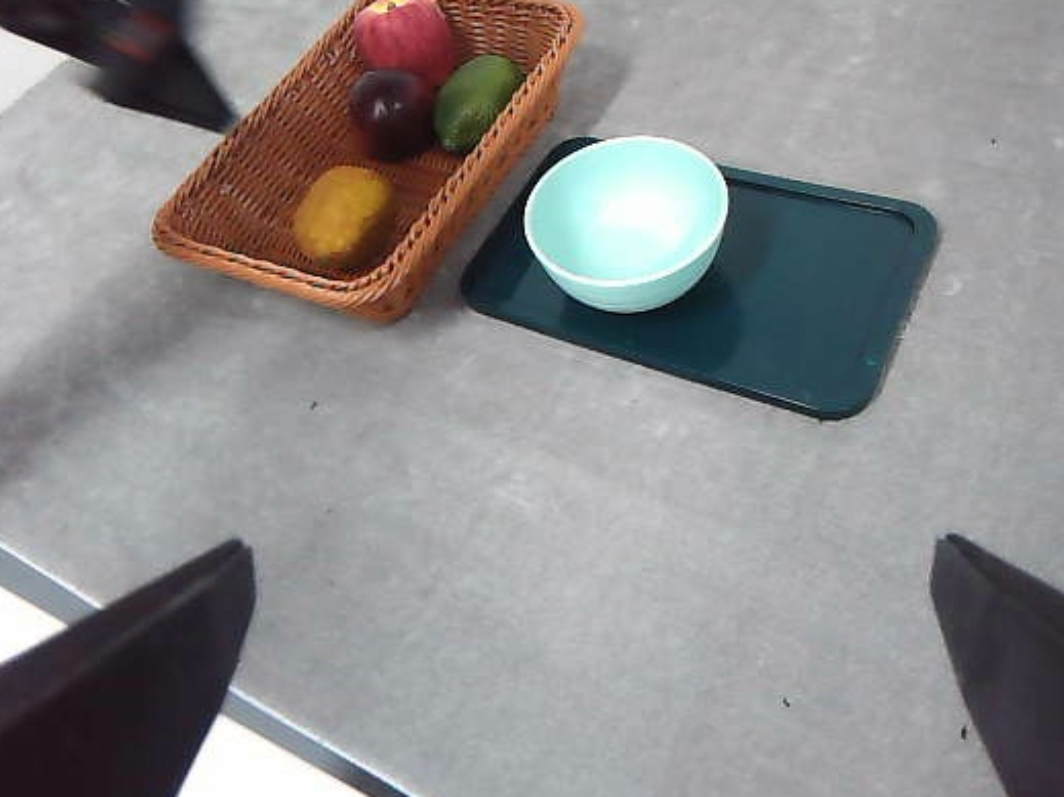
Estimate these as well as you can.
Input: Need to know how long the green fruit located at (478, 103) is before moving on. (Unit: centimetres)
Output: 7.5
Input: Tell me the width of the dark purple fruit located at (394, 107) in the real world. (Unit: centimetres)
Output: 5.3
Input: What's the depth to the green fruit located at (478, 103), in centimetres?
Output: 62.5
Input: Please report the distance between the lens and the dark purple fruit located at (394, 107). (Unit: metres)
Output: 0.631
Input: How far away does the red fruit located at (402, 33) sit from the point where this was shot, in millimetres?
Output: 661
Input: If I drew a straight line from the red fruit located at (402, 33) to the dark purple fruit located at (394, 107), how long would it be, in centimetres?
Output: 6.7
